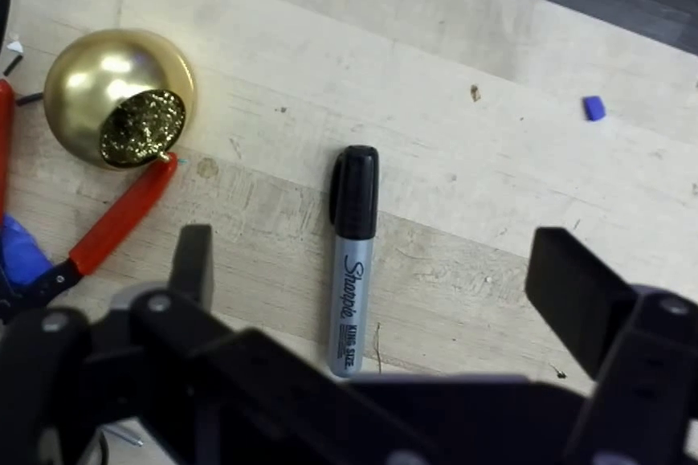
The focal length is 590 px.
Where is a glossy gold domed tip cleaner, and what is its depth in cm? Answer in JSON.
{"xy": [120, 79], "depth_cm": 25.4}
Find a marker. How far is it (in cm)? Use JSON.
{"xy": [357, 167], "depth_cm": 31.4}
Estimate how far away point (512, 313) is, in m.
0.359
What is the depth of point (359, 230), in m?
0.320
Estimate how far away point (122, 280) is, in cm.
35.3
